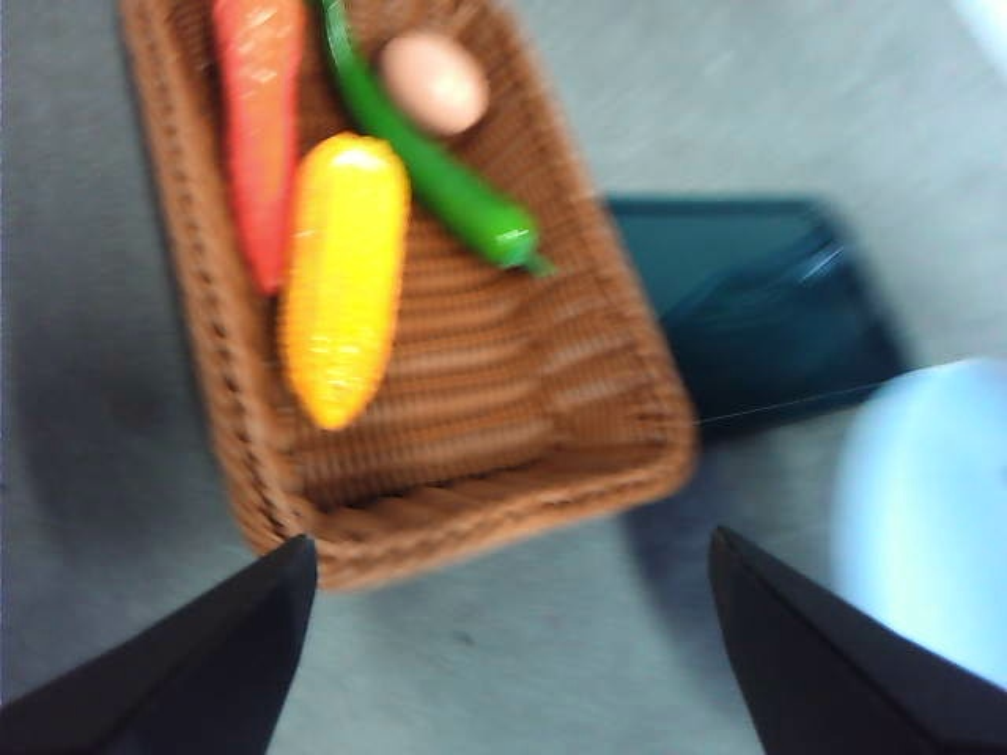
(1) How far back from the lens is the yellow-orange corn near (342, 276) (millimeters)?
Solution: 292
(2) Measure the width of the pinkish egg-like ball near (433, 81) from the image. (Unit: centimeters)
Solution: 6.0
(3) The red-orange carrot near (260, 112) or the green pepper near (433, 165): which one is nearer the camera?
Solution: red-orange carrot
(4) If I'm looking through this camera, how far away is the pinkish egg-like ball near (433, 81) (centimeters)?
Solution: 37.5
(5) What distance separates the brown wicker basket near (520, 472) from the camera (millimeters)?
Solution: 333
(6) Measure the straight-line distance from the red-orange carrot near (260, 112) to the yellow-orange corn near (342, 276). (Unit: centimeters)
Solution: 8.7
